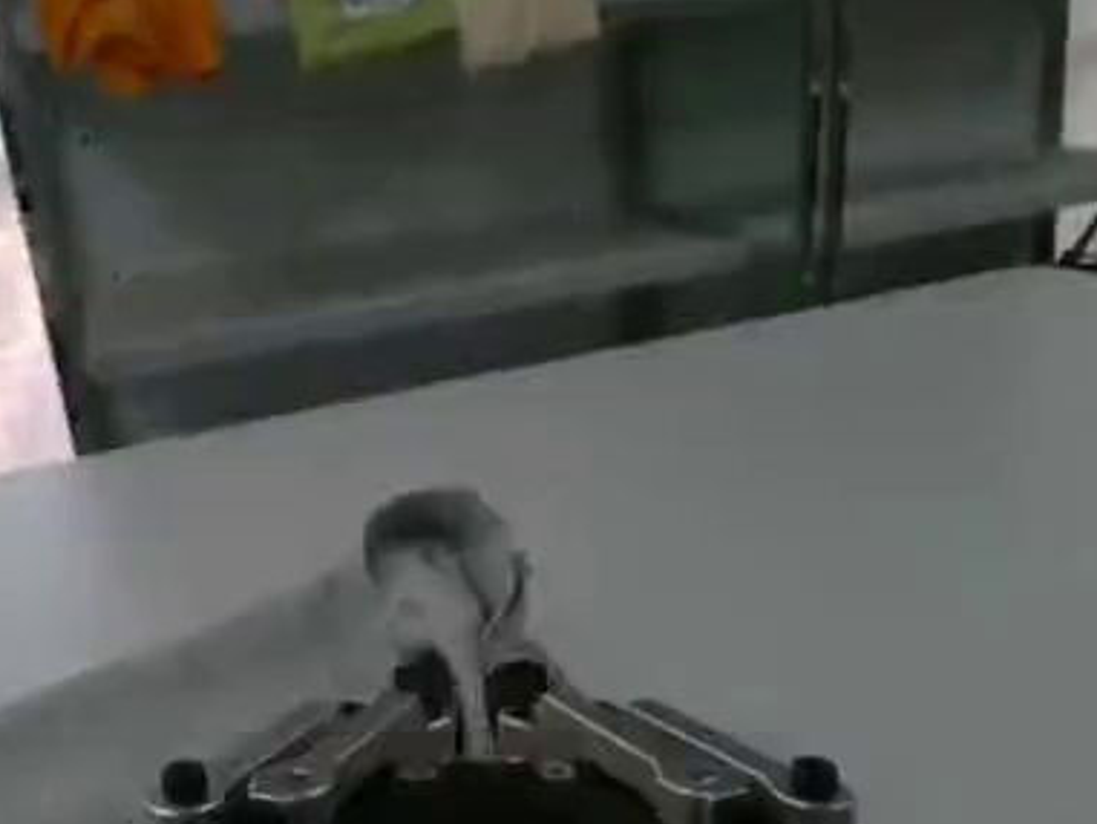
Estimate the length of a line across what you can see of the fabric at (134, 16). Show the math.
Real size ≈ 18.1 cm
Edges: (45, 34), (214, 0)
Apparent size = √((214 − 45)² + (34 − 0)²) = 172 px
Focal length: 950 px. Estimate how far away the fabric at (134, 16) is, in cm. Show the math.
Depth = focal length × real size / apparent size = 950 × 18.1 / 172 = 100.0 cm
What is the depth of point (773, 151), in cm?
156.6
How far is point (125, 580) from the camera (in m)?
0.437
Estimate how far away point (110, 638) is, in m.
0.392
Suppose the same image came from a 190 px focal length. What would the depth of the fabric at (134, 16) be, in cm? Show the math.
Depth = focal length × real size / apparent size = 190 × 18.1 / 172 = 20.0 cm
